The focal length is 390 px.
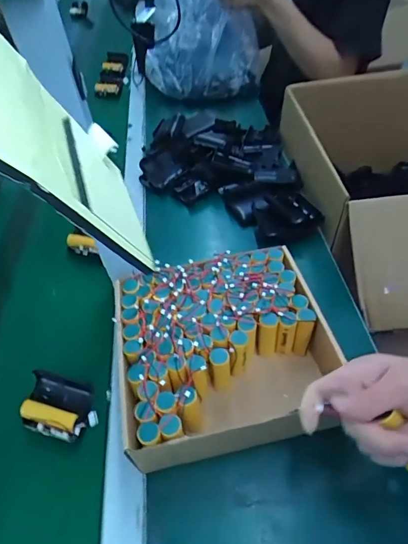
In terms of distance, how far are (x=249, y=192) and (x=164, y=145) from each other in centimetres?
29.1

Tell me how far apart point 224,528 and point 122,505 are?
0.107m

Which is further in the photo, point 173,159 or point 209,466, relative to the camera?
point 173,159

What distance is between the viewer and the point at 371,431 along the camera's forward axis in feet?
0.932

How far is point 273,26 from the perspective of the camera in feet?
3.052

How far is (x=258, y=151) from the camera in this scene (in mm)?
784

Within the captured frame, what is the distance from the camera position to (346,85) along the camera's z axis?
0.780 m

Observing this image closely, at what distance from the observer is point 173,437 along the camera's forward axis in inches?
14.76

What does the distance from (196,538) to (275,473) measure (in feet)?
0.330

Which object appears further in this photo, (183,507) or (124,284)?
(124,284)

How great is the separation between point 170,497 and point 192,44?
1031 millimetres

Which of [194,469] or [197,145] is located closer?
[194,469]

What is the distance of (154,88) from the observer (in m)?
1.073

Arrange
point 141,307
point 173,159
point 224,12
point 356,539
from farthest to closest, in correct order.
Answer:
point 224,12
point 173,159
point 141,307
point 356,539

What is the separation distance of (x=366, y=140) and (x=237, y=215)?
49.5 centimetres

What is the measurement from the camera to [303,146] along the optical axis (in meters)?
0.748

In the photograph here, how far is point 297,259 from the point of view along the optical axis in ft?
2.039

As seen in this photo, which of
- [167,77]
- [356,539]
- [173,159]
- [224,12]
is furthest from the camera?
[167,77]

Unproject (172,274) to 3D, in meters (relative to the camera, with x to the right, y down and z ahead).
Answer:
(-0.041, 0.003, 0.510)

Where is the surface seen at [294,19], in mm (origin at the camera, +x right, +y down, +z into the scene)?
(203, -568, 881)

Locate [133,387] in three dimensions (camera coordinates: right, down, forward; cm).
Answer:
(-7.5, 12.2, 41.0)

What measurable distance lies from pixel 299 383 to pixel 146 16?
136.3 centimetres

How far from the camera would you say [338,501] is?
393mm
